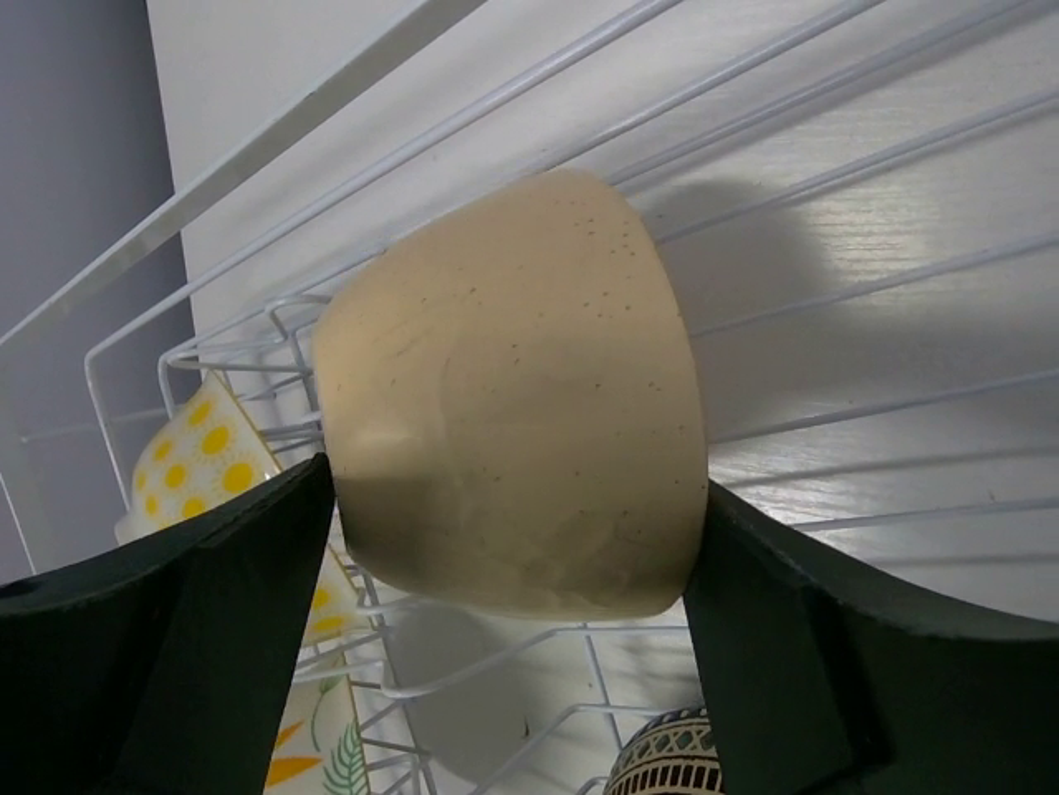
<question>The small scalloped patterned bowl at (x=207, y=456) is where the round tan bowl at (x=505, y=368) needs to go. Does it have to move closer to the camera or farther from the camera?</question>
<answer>farther</answer>
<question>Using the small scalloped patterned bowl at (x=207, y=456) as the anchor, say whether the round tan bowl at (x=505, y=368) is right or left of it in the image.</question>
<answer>right</answer>
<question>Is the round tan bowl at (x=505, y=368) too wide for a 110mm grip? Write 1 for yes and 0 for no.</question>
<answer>0</answer>
